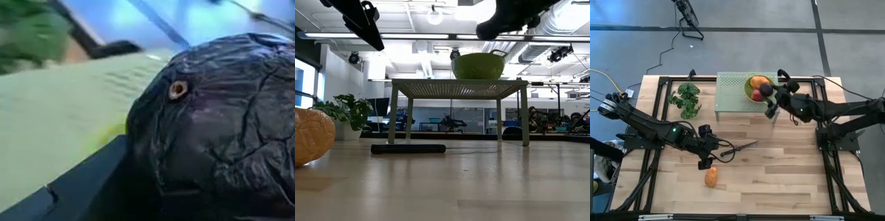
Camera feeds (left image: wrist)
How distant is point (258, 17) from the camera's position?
3.250 metres

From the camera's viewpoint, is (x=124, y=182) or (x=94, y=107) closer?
(x=124, y=182)

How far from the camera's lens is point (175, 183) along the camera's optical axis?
8.2cm

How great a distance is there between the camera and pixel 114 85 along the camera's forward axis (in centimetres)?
36.2

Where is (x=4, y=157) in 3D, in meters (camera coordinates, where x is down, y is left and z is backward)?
(0.029, 0.090, -0.277)

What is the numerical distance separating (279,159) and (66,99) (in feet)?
0.889

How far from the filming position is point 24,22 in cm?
47.6

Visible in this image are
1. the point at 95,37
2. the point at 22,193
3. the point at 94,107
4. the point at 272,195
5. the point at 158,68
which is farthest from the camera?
the point at 95,37

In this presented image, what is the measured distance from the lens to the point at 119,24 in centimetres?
265.0

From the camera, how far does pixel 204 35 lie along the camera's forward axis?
2.799 meters

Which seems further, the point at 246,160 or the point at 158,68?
the point at 158,68

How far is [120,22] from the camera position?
2.683m

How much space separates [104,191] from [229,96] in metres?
0.031

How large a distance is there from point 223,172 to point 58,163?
8.54 inches

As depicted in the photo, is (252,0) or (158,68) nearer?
(158,68)

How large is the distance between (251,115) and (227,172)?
0.013 meters

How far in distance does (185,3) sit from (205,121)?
10.478ft

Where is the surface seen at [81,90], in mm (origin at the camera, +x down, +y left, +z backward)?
(-17, 53, -346)

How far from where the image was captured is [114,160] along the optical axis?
0.089 metres

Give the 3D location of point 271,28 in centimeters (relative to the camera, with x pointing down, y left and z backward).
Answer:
(-64.8, -98.2, -311.4)

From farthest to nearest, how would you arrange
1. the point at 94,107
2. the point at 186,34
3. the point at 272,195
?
the point at 186,34
the point at 94,107
the point at 272,195

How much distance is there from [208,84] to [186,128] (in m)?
0.011

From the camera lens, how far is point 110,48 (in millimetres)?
653
